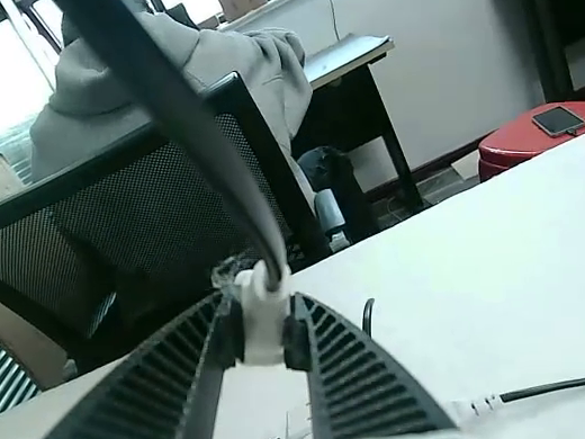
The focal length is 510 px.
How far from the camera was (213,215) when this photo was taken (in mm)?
641

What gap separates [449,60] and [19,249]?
137.5 cm

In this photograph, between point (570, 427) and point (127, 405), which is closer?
point (127, 405)

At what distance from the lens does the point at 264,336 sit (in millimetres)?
127

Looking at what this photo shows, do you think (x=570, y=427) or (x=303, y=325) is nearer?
(x=303, y=325)

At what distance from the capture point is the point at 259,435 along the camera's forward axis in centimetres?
32.6

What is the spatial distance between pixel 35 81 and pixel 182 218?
1.131 meters

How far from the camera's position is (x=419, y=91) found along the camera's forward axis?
1623 mm

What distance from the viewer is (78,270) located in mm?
659

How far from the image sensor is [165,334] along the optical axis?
0.353ft

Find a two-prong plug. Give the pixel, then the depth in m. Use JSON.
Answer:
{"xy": [260, 305], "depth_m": 0.124}

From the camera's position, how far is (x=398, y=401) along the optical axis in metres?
0.090

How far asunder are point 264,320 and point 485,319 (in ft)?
0.780

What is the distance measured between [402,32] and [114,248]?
1.239m

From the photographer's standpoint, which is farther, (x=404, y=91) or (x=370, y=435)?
(x=404, y=91)

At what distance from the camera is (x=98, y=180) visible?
0.583 meters

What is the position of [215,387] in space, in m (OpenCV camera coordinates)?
(-0.017, 0.037, 0.112)

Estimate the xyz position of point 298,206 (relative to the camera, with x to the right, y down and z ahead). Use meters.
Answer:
(0.008, -0.016, 0.652)
